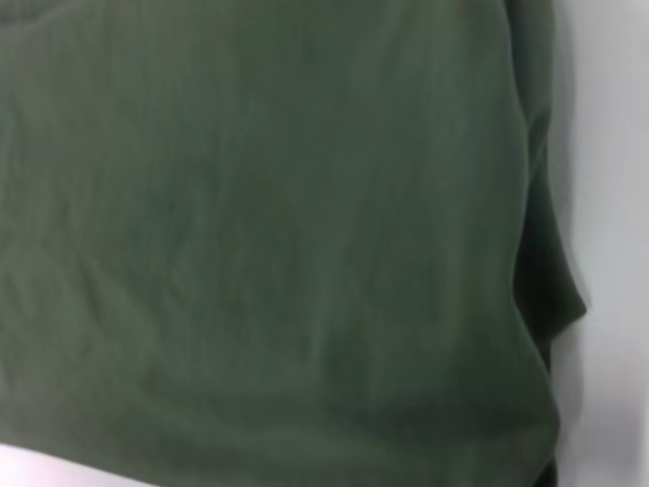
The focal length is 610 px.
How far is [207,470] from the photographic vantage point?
0.29 meters

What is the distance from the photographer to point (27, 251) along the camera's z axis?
339mm

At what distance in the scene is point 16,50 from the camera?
334 millimetres

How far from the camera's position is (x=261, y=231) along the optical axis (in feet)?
0.88

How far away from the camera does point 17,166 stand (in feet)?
1.12

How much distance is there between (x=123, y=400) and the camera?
0.31 metres

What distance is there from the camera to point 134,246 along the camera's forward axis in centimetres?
30.1

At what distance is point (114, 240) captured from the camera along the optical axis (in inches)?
12.09

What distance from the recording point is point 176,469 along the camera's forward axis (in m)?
0.30
